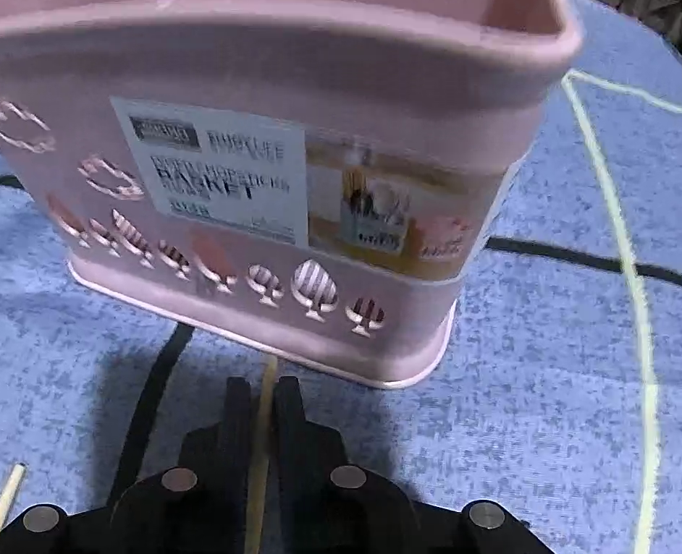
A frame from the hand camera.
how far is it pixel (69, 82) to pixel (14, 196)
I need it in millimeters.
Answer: 147 mm.
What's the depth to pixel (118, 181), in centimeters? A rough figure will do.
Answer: 9 cm.
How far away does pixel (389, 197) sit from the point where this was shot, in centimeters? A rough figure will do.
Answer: 7 cm.
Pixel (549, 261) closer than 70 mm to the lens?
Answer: No.
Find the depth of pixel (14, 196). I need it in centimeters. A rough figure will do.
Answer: 17 cm.
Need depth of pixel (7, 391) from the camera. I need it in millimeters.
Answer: 122 mm.
